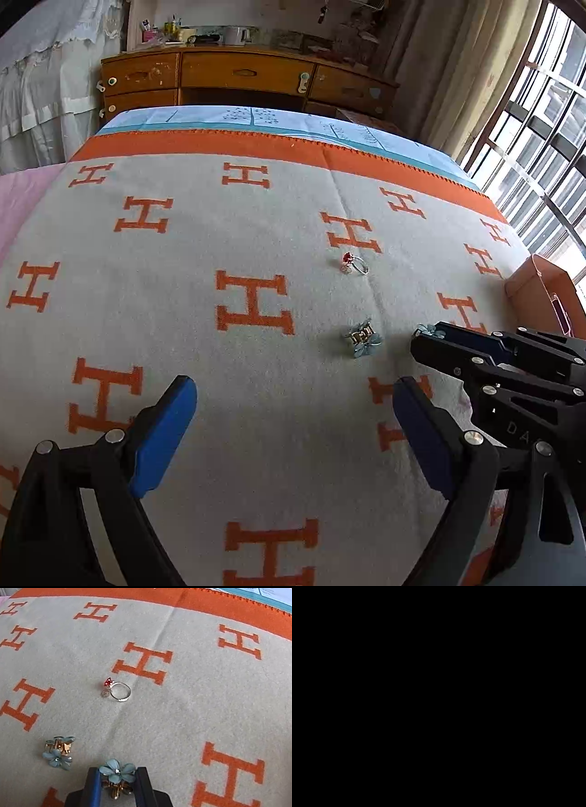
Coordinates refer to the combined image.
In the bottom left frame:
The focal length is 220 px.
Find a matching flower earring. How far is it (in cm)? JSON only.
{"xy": [59, 752], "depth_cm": 14.1}
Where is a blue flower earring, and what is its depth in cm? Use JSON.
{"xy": [117, 770], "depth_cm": 12.7}
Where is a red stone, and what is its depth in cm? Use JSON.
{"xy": [118, 690], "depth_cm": 17.1}
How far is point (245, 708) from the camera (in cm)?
14.6
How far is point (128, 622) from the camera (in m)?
0.23
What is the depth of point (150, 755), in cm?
13.8
